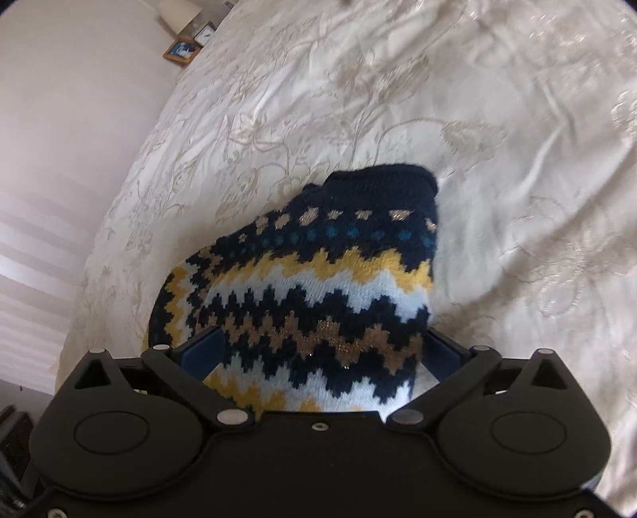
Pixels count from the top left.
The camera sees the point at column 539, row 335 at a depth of 0.103 m.
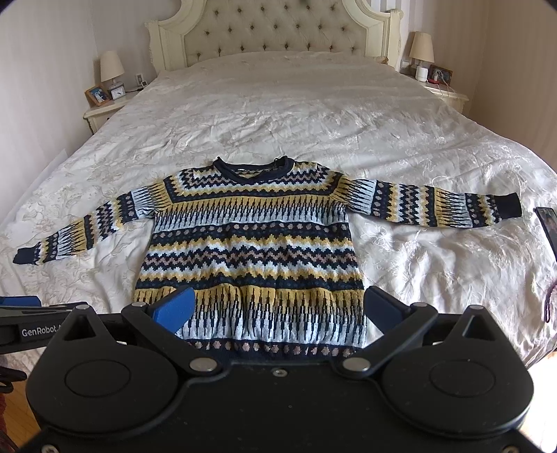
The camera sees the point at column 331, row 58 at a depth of 1.325 m.
